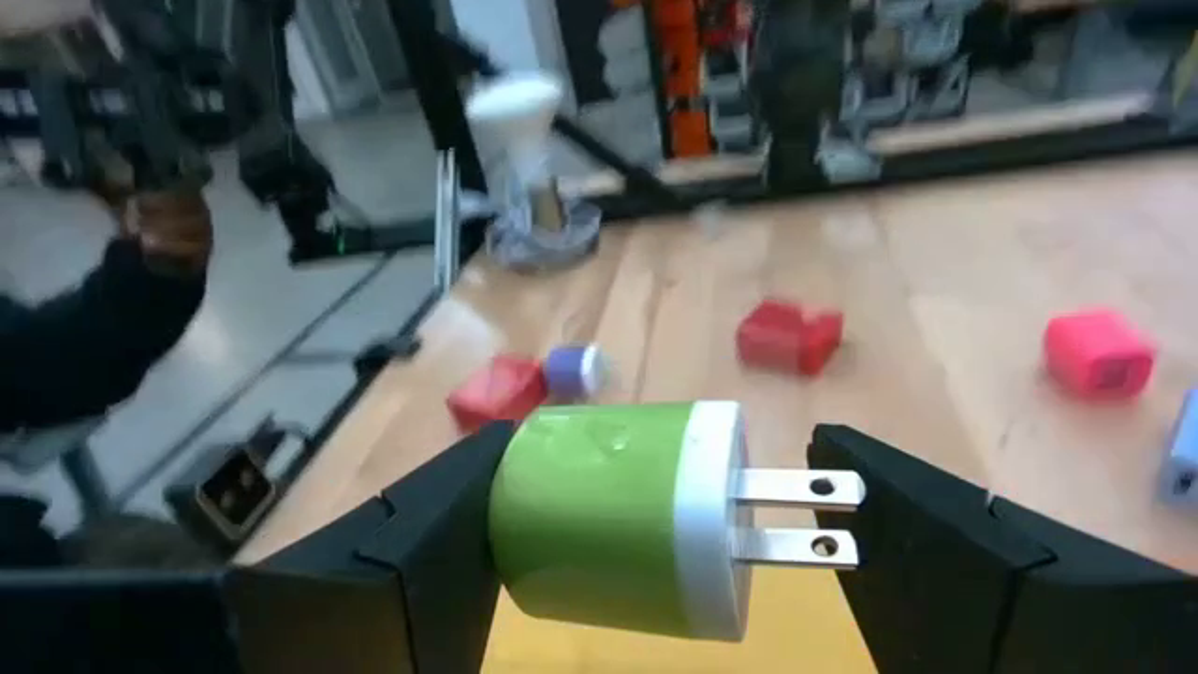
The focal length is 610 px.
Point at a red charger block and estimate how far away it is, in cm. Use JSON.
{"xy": [1099, 356], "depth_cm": 30.8}
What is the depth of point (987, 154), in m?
0.581
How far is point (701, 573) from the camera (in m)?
0.079
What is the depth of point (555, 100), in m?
0.545
